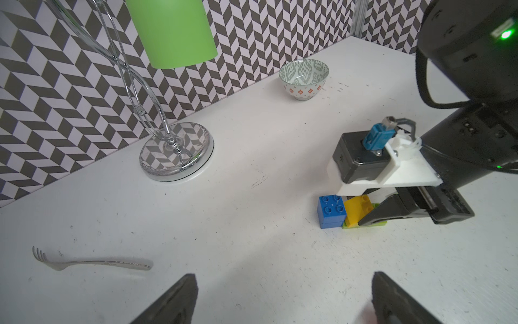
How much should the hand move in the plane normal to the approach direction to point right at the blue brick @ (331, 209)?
Aligning the claw with the blue brick @ (331, 209) in gripper coordinates takes 3.1 inches right and 2.6 inches down.
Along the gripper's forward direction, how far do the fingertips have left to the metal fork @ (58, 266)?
4.6 inches more.
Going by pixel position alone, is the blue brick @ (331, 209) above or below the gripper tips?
In the picture, the blue brick @ (331, 209) is above the gripper tips.
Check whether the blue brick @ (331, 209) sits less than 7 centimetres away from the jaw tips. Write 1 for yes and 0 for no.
0
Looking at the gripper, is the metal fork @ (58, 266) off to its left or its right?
Left, as far as I can tell.
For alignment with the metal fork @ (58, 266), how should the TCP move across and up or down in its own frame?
The gripper should go 12.3 inches left and 5.6 inches down.
